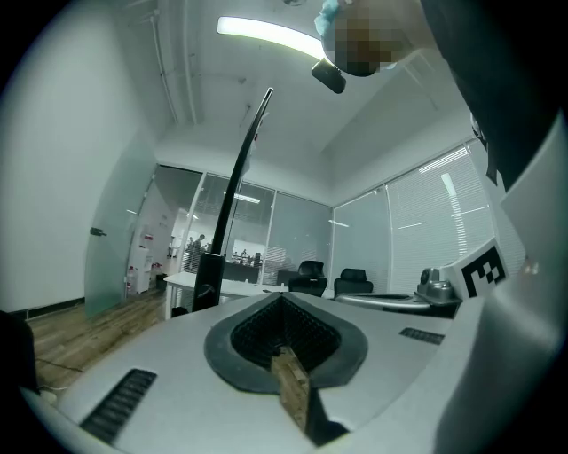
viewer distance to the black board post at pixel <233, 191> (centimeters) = 24.1
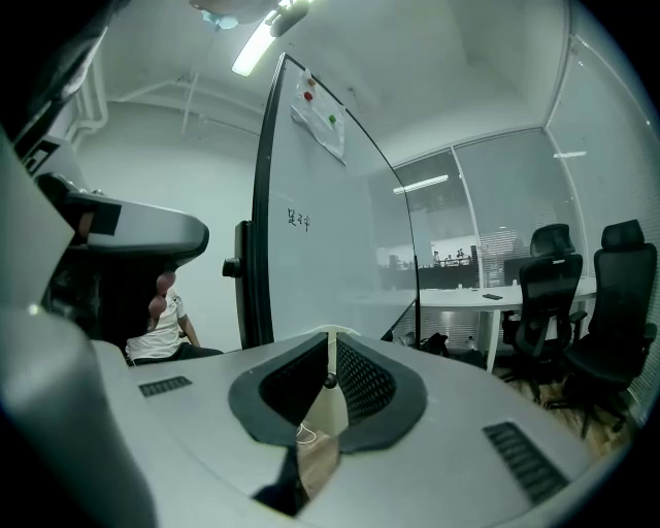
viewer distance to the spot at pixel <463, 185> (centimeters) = 129.4
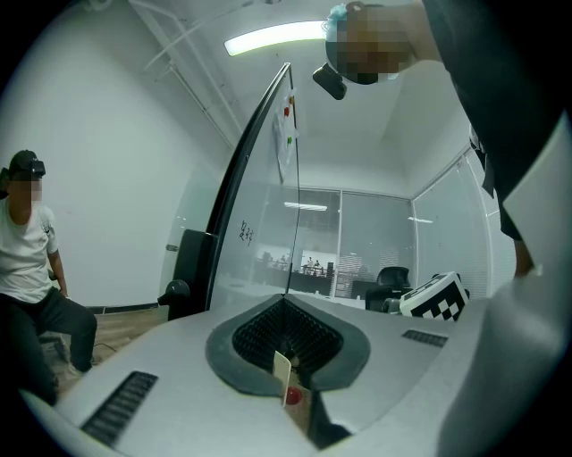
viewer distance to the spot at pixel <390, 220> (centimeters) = 177.7
